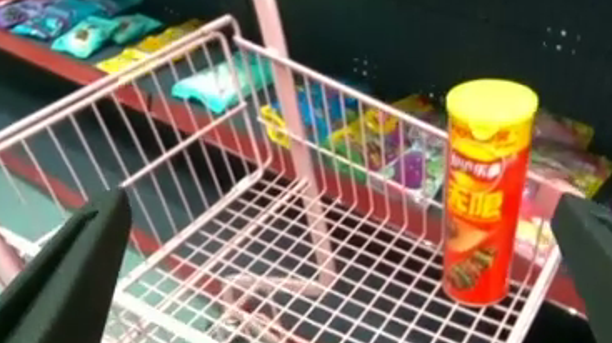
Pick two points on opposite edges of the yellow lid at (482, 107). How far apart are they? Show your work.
Actual span ≈ 6.9 cm
Edge pixels: (448, 110), (537, 103)
Span in the image = sqrt((537 - 448)^2 + (110 - 103)^2) = 89 px
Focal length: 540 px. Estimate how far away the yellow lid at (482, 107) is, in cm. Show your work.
Depth = focal length * actual span / span in the image = 540 * 6.9 / 89 = 41.9 cm
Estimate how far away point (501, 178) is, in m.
0.44
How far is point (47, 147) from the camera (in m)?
1.62
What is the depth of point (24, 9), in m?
1.32
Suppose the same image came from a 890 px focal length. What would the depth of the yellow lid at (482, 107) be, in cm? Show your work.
Depth = focal length * actual span / span in the image = 890 * 6.9 / 89 = 69.0 cm
